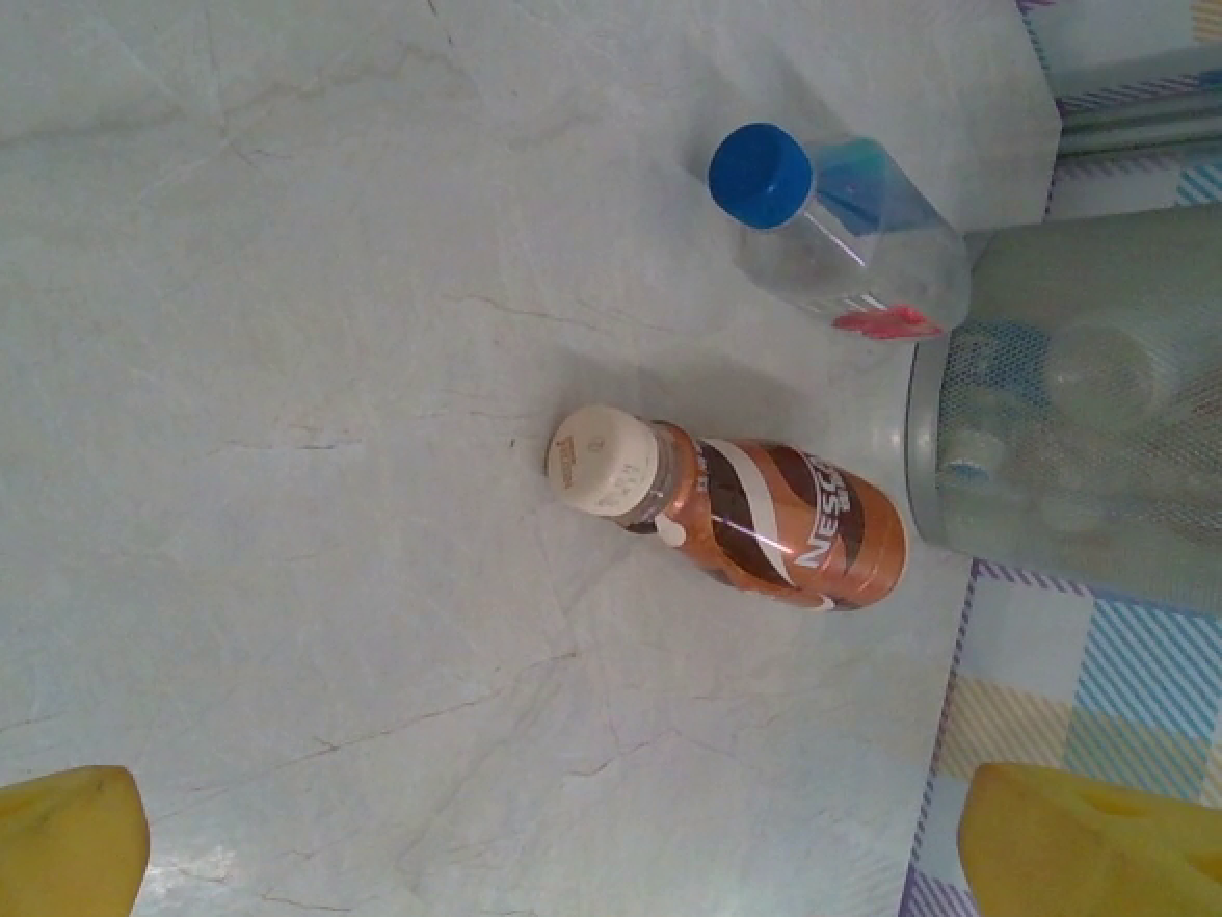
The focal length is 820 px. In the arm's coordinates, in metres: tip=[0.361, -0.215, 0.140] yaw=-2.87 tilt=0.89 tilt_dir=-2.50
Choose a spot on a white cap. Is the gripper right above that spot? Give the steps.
White cap: at (601, 452)
Going straight down, the gripper lands at: (118, 609)
Error right in the picture ≈ 0.126 m
Error up in the picture ≈ 0.023 m
Picture right, in the arm's axes = (cos(yaw), sin(yaw)) = (cos(-2.87), sin(-2.87)) = (-0.963, -0.268)
Picture up, in the arm's axes = (-sin(yaw), cos(yaw)) = (0.268, -0.963)
Move = error right × picture right + error up × picture up = 0.126 × (-0.963, -0.268) + 0.023 × (0.268, -0.963) = (-0.115, -0.056) m
Target = tip + move = (0.361, -0.215) + (-0.115, -0.056) = (0.246, -0.271) m
Length of the move = √((-0.115)² + (-0.056)²) = 0.128 m
Lined up (within 0.02 m)? 0.128 ≥ 0.02, so no
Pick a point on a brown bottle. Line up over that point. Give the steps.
Brown bottle: at (790, 529)
Going straight down, the gripper lands at: (118, 609)
Error right in the picture ≈ 0.193 m
Error up in the picture ≈ -0.006 m, ignoring height (the point only appears above the landing spot because of the viewpoint)
Picture right, in the arm's axes = (cos(yaw), sin(yaw)) = (cos(-2.87), sin(-2.87)) = (-0.963, -0.268)
Picture up, in the arm's axes = (-sin(yaw), cos(yaw)) = (0.268, -0.963)
Move = error right × picture right + error up × picture up = 0.193 × (-0.963, -0.268) + (-0.006) × (0.268, -0.963) = (-0.187, -0.046) m
Target = tip + move = (0.361, -0.215) + (-0.187, -0.046) = (0.174, -0.261) m
Length of the move = √((-0.187)² + (-0.046)²) = 0.193 m
Lined up already (within 0.02 m)? 0.193 ≥ 0.02, so no
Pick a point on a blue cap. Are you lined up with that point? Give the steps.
Blue cap: at (761, 175)
Going straight down, the gripper lands at: (118, 609)
Error right in the picture ≈ 0.192 m
Error up in the picture ≈ 0.109 m
Picture right, in the arm's axes = (cos(yaw), sin(yaw)) = (cos(-2.87), sin(-2.87)) = (-0.963, -0.268)
Picture up, in the arm's axes = (-sin(yaw), cos(yaw)) = (0.268, -0.963)
Move = error right × picture right + error up × picture up = 0.192 × (-0.963, -0.268) + 0.109 × (0.268, -0.963) = (-0.156, -0.156) m
Target = tip + move = (0.361, -0.215) + (-0.156, -0.156) = (0.205, -0.371) m
Length of the move = √((-0.156)² + (-0.156)²) = 0.221 m
Lined up (within 0.02 m)? 0.221 ≥ 0.02, so no
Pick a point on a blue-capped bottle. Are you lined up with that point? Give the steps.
Blue-capped bottle: at (844, 240)
Going straight down, the gripper lands at: (118, 609)
Error right in the picture ≈ 0.231 m
Error up in the picture ≈ 0.092 m
Picture right, in the arm's axes = (cos(yaw), sin(yaw)) = (cos(-2.87), sin(-2.87)) = (-0.963, -0.268)
Picture up, in the arm's axes = (-sin(yaw), cos(yaw)) = (0.268, -0.963)
Move = error right × picture right + error up × picture up = 0.231 × (-0.963, -0.268) + 0.092 × (0.268, -0.963) = (-0.198, -0.151) m
Target = tip + move = (0.361, -0.215) + (-0.198, -0.151) = (0.163, -0.366) m
Length of the move = √((-0.198)² + (-0.151)²) = 0.249 m
Lined up (within 0.02 m)? 0.249 ≥ 0.02, so no
